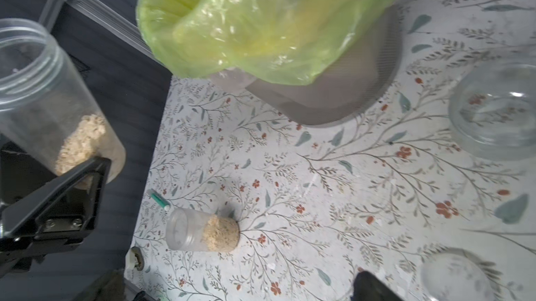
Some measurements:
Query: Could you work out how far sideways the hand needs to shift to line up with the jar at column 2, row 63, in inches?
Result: 5.2 inches left.
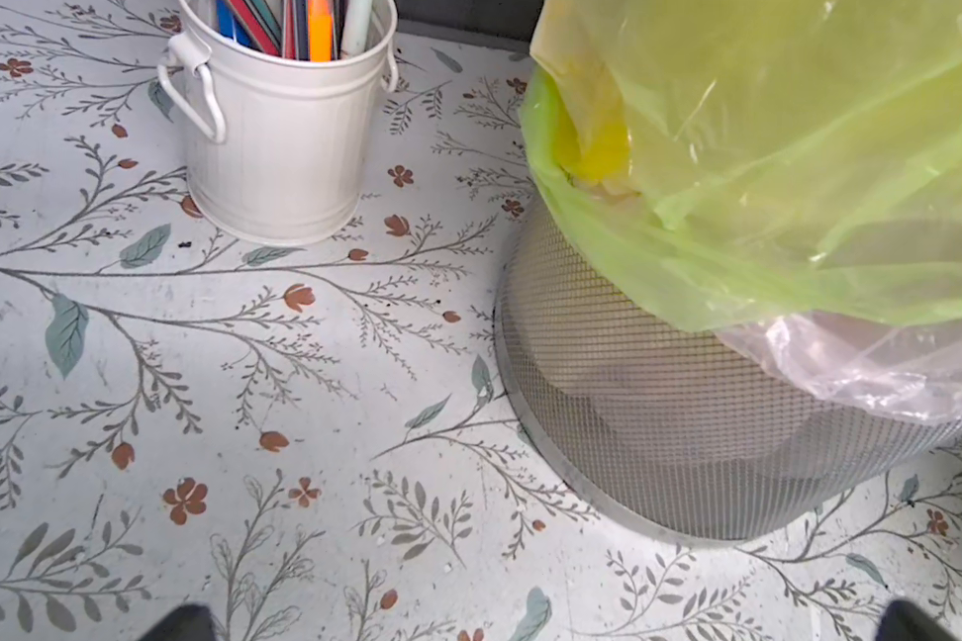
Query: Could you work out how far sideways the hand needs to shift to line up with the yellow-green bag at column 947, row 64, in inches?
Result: 3.0 inches right.
